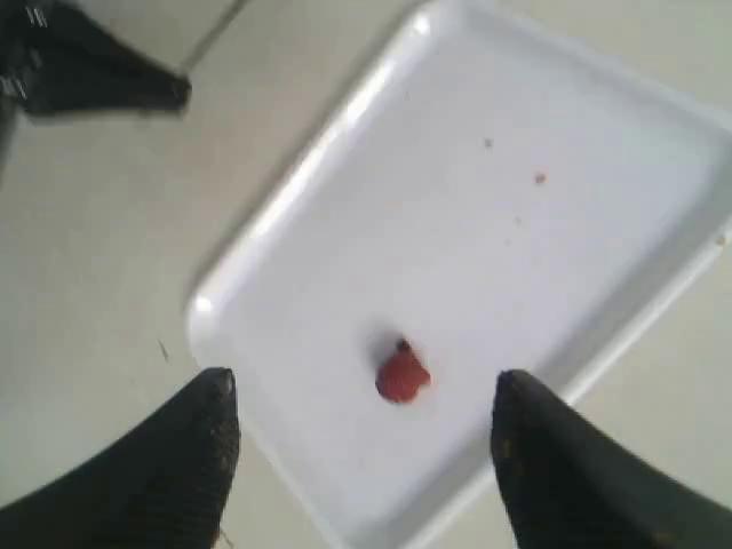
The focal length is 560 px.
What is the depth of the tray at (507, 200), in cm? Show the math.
Real span ~ 25.9 cm
Edges: (261, 445), (628, 69)
Apparent span = sqrt((628 - 261)**2 + (445 - 69)**2) = 525 px
Depth = focal length * real span / apparent span = 560 * 25.9 / 525 = 27.6 cm
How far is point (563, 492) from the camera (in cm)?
8.5
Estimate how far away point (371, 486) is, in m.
0.276
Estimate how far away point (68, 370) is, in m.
0.395
